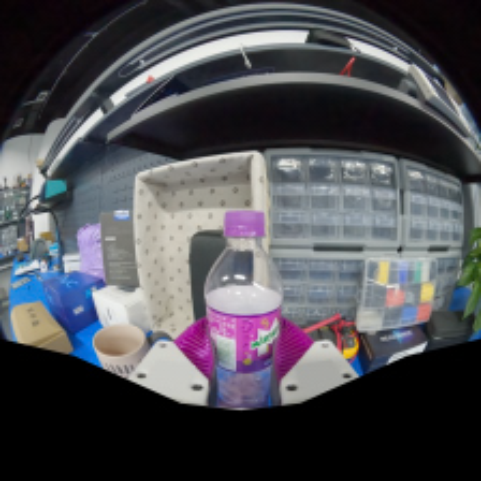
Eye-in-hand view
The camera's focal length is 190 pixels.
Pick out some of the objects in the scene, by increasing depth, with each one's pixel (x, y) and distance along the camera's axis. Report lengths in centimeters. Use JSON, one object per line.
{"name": "beige cup", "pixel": [119, 348], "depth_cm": 22.6}
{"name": "white box", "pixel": [114, 305], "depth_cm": 30.3}
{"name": "clear plastic drawer cabinet", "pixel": [316, 196], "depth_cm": 30.4}
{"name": "clear plastic drawer cabinet", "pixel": [316, 286], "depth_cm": 32.5}
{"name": "white fabric storage basket", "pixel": [175, 202], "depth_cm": 37.3}
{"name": "gray box", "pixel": [117, 228], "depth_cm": 37.9}
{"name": "purple bag", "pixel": [89, 237], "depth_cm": 41.6}

